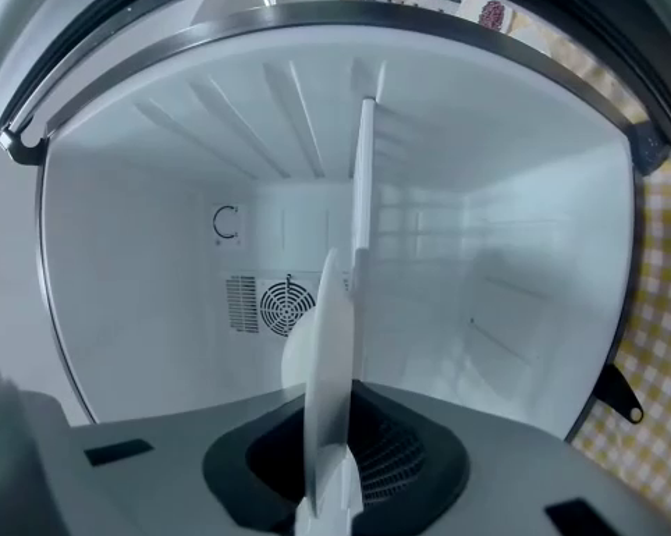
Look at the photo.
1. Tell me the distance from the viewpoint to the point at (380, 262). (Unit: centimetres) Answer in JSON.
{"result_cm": 27.6}
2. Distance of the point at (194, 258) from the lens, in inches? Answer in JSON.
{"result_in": 10.3}
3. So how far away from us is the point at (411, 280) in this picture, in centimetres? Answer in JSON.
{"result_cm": 27.7}
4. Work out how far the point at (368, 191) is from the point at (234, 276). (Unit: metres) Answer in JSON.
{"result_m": 0.244}
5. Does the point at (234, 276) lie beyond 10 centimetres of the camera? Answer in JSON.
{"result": true}
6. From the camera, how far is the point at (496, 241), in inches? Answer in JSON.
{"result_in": 8.2}
